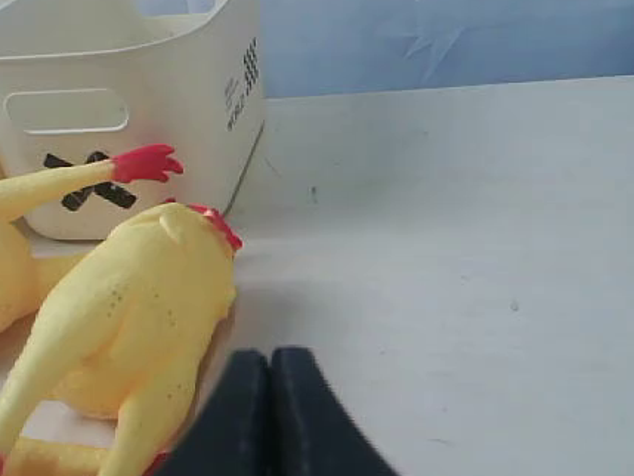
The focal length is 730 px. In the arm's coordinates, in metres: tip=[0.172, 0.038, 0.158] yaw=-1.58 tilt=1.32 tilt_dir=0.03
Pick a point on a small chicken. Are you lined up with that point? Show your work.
Small chicken: pixel (124, 311)
Spot straight below the gripper: below the picture
Error right in the picture ≈ -0.080 m
Error up in the picture ≈ 0.162 m
Picture right, in the arm's axes = (cos(yaw), sin(yaw)) = (cos(-1.58), sin(-1.58)) = (-0.009, -1.000)
Picture up, in the arm's axes = (-sin(yaw), cos(yaw)) = (1.000, -0.009)
Move = error right · picture right + error up · picture up = -0.080 · (-0.009, -1.000) + 0.162 · (1.000, -0.009) = (0.163, 0.079) m
New position = tip + move = (0.172, 0.038) + (0.163, 0.079) = (0.335, 0.117) m
Distance to move = √(0.163² + 0.079²) = 0.181 m
Lined up (within 0.02 m)? 0.181 ≥ 0.02, so no
